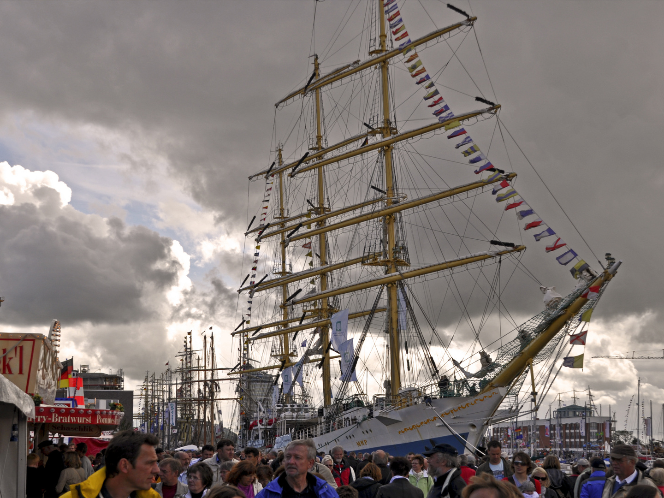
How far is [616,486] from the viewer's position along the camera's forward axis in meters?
7.21

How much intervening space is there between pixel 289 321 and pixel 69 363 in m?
27.3

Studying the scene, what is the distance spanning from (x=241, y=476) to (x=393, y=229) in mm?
34616

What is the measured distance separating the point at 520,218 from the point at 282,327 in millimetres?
40163

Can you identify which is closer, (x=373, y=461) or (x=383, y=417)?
(x=373, y=461)

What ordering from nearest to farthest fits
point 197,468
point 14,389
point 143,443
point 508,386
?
point 143,443 < point 197,468 < point 14,389 < point 508,386

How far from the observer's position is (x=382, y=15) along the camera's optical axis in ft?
148

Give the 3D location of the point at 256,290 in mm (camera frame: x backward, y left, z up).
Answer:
(-63078, 6772, -3754)

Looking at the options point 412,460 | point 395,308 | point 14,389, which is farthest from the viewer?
point 395,308

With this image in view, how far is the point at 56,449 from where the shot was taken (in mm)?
12696

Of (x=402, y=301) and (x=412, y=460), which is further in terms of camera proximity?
(x=402, y=301)

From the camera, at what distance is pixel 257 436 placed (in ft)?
173

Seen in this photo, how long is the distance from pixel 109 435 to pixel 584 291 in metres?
23.0

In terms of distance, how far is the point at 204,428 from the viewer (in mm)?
77471

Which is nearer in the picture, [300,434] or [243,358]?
[300,434]

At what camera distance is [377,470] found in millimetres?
8853

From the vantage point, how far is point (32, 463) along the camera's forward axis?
1263 cm

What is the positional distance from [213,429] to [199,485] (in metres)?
72.6

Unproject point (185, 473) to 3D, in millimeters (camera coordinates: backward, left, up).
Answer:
(-8465, 1769, -2704)

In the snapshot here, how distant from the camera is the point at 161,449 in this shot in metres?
11.7

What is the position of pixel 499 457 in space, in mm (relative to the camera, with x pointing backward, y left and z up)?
(-9273, -2225, -2769)

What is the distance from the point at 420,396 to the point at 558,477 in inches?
890

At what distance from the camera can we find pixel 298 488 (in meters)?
5.57
